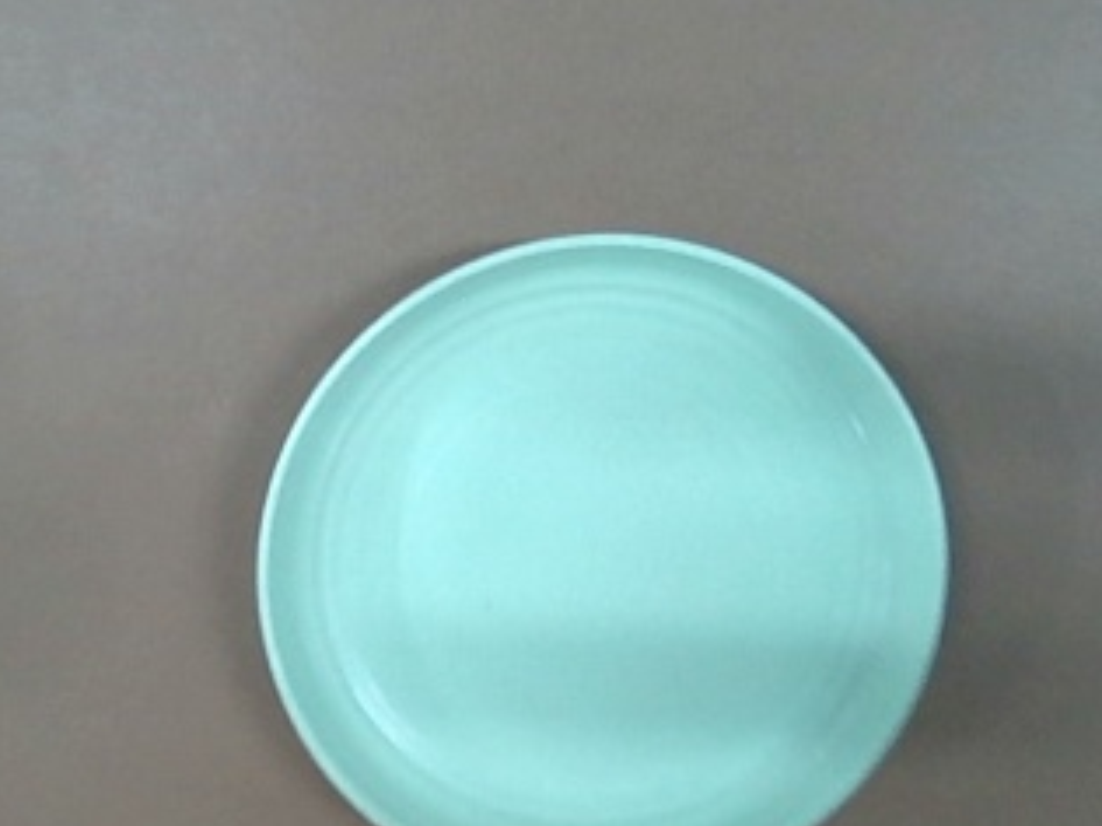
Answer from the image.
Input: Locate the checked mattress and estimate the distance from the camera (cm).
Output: no checked mattress in view
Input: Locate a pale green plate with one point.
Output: (603, 568)
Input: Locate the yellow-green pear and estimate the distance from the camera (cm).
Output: yellow-green pear not found
